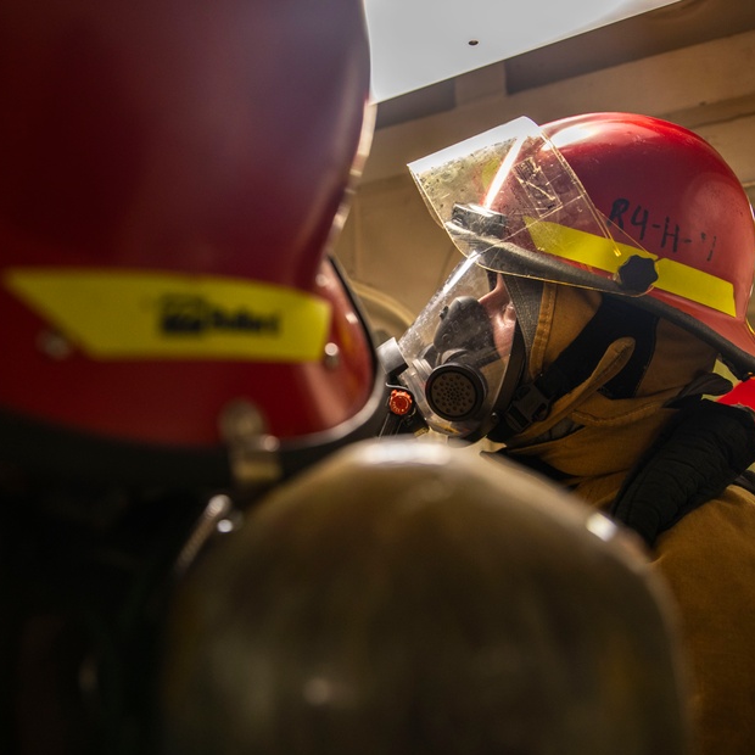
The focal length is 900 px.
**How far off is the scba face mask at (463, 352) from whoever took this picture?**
821 mm.

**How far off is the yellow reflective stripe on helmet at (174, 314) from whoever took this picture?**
369 mm.

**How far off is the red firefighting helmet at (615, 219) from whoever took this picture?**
818 mm.

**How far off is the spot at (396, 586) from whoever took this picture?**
300 mm.

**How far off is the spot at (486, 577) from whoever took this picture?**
301 mm.

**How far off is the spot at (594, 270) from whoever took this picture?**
797 mm.

